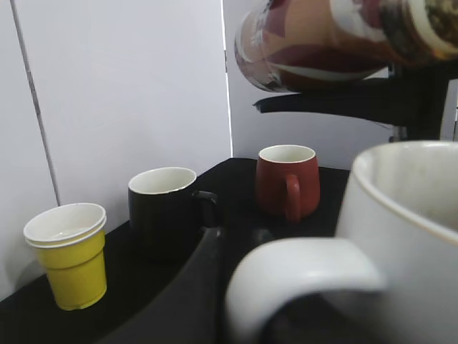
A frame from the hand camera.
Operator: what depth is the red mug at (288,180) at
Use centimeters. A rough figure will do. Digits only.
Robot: 47
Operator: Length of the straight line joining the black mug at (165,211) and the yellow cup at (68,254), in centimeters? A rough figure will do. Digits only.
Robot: 11
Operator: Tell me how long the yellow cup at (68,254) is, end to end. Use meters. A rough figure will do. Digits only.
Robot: 0.10
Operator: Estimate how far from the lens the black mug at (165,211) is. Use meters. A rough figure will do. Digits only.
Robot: 0.40
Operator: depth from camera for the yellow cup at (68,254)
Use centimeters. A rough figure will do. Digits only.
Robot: 32
